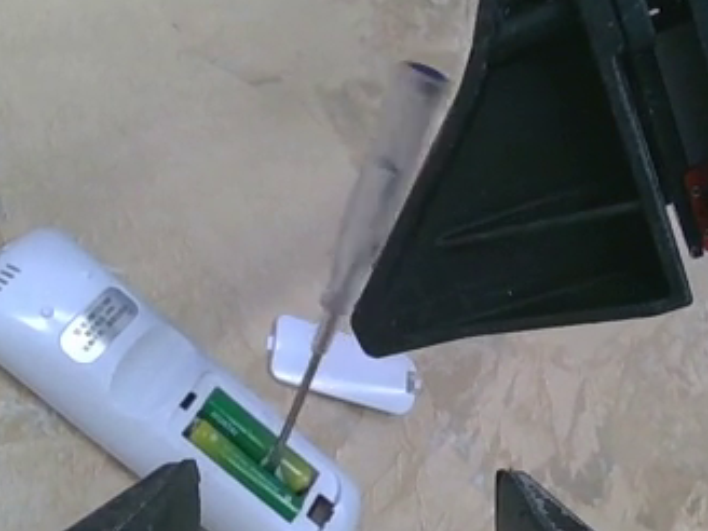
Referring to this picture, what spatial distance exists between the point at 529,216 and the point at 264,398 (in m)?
0.149

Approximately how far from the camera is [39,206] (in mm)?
283

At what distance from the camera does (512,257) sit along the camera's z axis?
0.186m

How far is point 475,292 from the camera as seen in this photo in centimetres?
19.2

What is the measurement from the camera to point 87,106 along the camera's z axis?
12.23 inches

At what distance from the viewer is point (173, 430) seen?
253 millimetres

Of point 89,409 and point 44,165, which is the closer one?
point 89,409

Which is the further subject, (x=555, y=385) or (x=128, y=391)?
(x=555, y=385)

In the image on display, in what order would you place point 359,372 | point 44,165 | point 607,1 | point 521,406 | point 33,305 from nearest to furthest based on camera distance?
point 607,1 → point 33,305 → point 44,165 → point 359,372 → point 521,406

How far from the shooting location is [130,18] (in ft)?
1.116

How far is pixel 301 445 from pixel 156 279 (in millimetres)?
77

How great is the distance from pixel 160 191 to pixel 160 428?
0.098m

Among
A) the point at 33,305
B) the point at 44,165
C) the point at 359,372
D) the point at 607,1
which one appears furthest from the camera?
the point at 359,372

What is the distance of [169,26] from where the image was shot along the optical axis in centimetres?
35.1

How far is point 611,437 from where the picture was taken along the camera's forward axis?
15.82 inches

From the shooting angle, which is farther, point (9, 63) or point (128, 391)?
point (9, 63)

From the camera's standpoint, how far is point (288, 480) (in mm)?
267

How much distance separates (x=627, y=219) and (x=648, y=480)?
0.275 meters

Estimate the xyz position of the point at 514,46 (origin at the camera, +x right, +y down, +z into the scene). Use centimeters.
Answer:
(3.0, -4.1, 16.1)

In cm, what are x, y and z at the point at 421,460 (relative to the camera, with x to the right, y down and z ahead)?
(2.7, 7.7, 32.7)

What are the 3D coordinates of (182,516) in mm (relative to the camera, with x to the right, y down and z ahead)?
(-28, 41, 133)

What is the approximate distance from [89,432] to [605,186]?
0.546ft

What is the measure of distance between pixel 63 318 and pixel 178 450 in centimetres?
5.1
